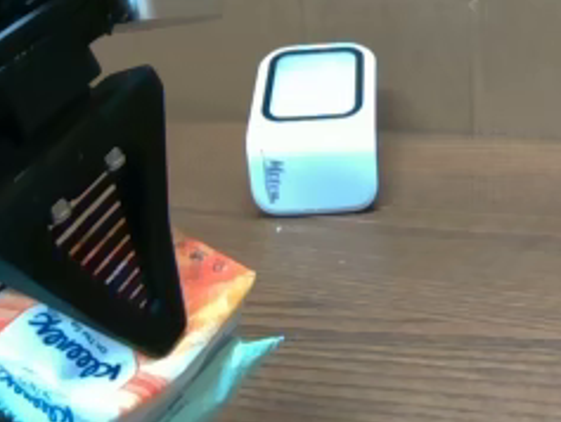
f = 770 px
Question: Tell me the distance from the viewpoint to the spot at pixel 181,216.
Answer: Around 573 millimetres.

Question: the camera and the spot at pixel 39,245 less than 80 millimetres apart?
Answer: no

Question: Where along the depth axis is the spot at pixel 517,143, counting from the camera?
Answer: Estimated at 606 millimetres.

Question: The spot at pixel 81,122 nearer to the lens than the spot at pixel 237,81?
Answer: yes

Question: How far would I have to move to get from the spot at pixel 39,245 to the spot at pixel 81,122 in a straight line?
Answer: approx 31 millimetres

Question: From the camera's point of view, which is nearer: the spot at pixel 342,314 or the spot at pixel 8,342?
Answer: The spot at pixel 8,342, I think.

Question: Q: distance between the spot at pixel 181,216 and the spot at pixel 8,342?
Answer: ~360 millimetres

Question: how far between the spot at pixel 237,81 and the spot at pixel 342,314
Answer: Looks like 344 millimetres.

